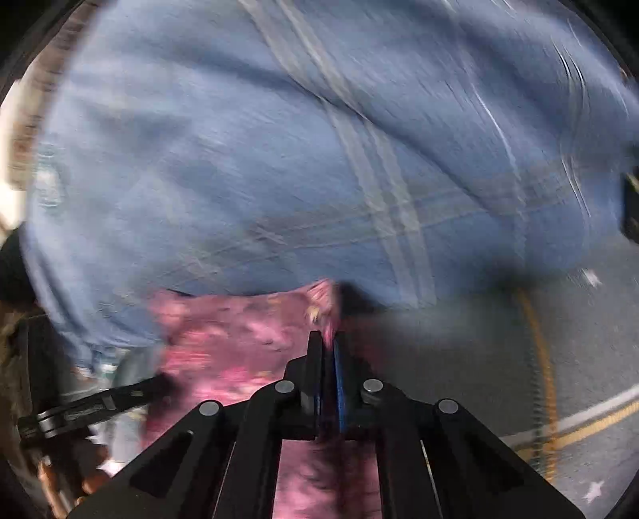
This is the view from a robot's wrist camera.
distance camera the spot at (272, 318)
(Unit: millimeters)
about 156mm

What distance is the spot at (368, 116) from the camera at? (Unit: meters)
about 0.092m

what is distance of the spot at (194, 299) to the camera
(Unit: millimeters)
about 183mm

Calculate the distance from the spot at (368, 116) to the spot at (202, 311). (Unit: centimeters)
about 17.4cm

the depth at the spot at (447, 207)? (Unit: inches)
about 4.4in

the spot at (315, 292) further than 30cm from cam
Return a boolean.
false

